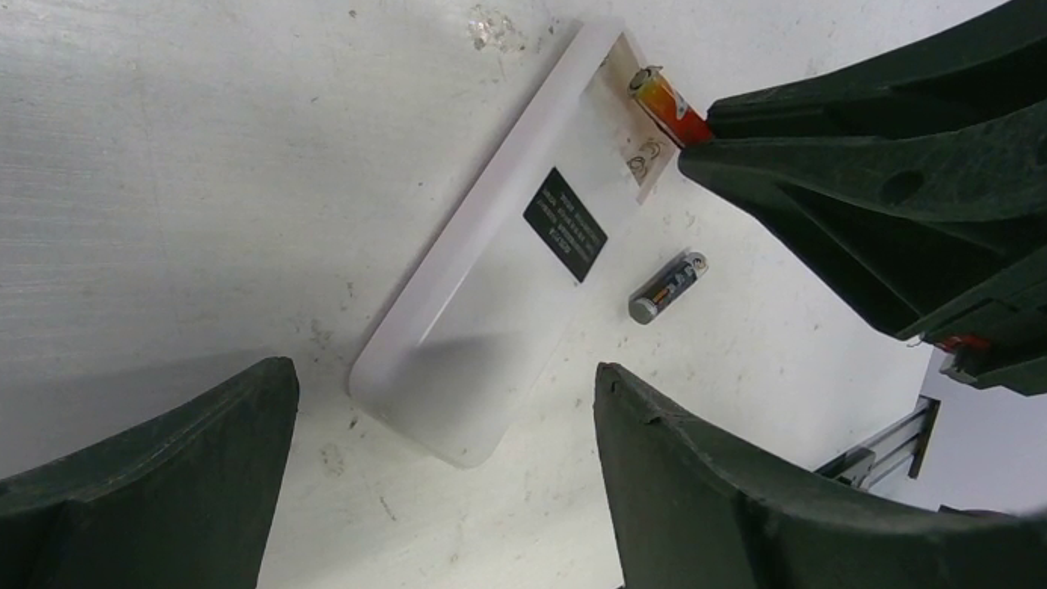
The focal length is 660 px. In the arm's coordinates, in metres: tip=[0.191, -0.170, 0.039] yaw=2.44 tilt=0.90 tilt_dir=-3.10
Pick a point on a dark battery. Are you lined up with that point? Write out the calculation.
Dark battery: pixel (680, 274)
Spot straight below the gripper: (401, 351)
Error right in the picture ≈ 0.142 m
Error up in the picture ≈ -0.011 m, ignoring height (the point only appears above the landing spot because of the viewpoint)
Picture right, in the arm's axes = (cos(yaw), sin(yaw)) = (cos(2.44), sin(2.44)) = (-0.764, 0.645)
Picture up, in the arm's axes = (-sin(yaw), cos(yaw)) = (-0.645, -0.764)
Move = error right × picture right + error up × picture up = 0.142 × (-0.764, 0.645) + (-0.011) × (-0.645, -0.764) = (-0.101, 0.100) m
Goal = tip + move = (0.191, -0.170) + (-0.101, 0.100) = (0.090, -0.070) m
Length of the move = √((-0.101)² + 0.100²) = 0.142 m
Lined up (within 0.02 m)? 0.142 ≥ 0.02, so no
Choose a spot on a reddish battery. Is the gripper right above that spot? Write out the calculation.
Reddish battery: pixel (654, 94)
Spot straight below the gripper: (401, 351)
Error right in the picture ≈ 0.085 m
Error up in the picture ≈ 0.059 m
Picture right, in the arm's axes = (cos(yaw), sin(yaw)) = (cos(2.44), sin(2.44)) = (-0.764, 0.645)
Picture up, in the arm's axes = (-sin(yaw), cos(yaw)) = (-0.645, -0.764)
Move = error right × picture right + error up × picture up = 0.085 × (-0.764, 0.645) + 0.059 × (-0.645, -0.764) = (-0.103, 0.010) m
Goal = tip + move = (0.191, -0.170) + (-0.103, 0.010) = (0.088, -0.160) m
Length of the move = √((-0.103)² + 0.010²) = 0.103 m
Lined up (within 0.02 m)? 0.103 ≥ 0.02, so no
